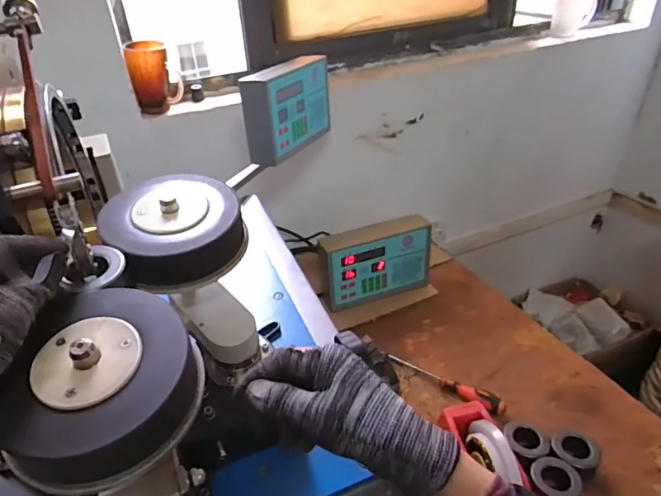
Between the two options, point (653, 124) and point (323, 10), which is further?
point (653, 124)

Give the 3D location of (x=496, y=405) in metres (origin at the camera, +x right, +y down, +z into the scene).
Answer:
(0.255, 0.247, 0.731)

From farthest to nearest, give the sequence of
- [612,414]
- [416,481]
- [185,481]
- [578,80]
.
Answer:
[578,80] > [612,414] > [185,481] > [416,481]

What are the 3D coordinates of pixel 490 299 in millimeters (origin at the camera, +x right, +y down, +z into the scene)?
(325, 107, 973)

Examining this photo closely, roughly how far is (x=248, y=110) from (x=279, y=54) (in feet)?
0.89

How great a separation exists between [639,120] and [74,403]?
5.449ft

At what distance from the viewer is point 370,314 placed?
0.95m

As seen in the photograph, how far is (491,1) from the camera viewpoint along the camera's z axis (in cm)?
116.2

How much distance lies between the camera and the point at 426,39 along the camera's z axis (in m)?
1.13

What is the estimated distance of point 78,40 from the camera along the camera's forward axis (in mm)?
788

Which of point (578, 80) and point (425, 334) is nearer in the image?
point (425, 334)

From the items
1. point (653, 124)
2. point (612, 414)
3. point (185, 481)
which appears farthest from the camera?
point (653, 124)

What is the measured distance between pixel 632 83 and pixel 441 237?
0.64 m

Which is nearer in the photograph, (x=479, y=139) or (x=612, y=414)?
(x=612, y=414)

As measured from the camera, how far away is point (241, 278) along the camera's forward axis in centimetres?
65.9

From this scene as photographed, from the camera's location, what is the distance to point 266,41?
0.98 m

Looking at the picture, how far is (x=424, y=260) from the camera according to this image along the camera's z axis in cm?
97.9

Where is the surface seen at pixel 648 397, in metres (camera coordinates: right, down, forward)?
(0.930, 0.443, 1.420)

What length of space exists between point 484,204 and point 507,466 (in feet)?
3.11

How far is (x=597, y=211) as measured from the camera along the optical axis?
1.59 meters

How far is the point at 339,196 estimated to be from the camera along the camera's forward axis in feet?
3.86

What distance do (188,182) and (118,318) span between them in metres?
0.19

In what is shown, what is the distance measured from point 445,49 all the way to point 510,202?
1.580 ft
